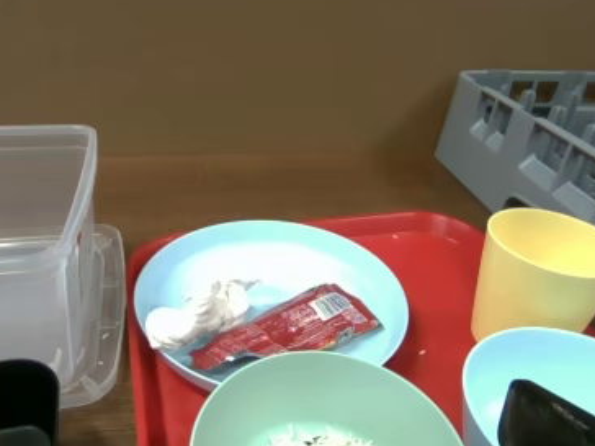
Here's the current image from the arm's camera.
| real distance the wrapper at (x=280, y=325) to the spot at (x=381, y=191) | 0.268 m |
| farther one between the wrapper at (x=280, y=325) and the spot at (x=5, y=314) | the wrapper at (x=280, y=325) |
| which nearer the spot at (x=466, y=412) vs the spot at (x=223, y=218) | the spot at (x=466, y=412) |
